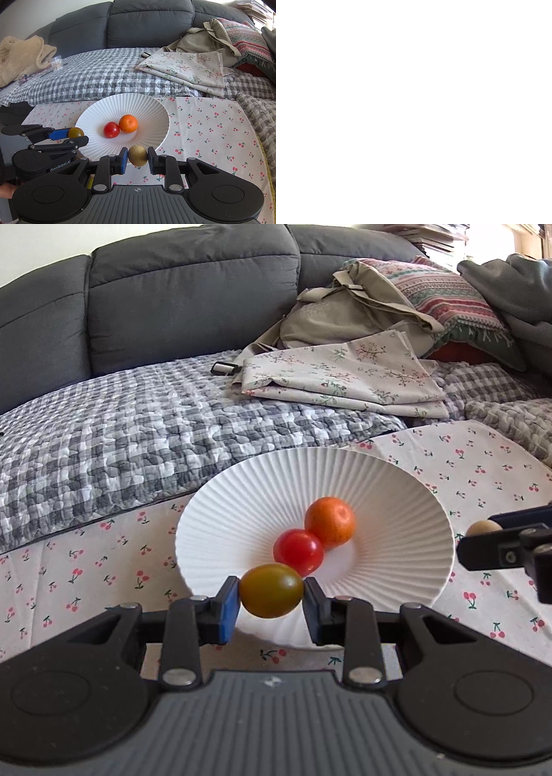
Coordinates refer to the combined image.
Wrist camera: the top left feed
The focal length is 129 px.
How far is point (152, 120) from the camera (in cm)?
29.4
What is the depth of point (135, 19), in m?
0.654
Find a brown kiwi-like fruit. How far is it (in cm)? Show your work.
Pixel: (137, 155)
Endpoints: (137, 144), (137, 166)
Apparent span = 166 − 144 = 22 px
Physical span ≈ 2.3 cm
Distance from the camera = focal length × physical span / apparent span = 129 × 2.3 / 22 = 13.5 cm
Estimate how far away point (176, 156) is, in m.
0.248
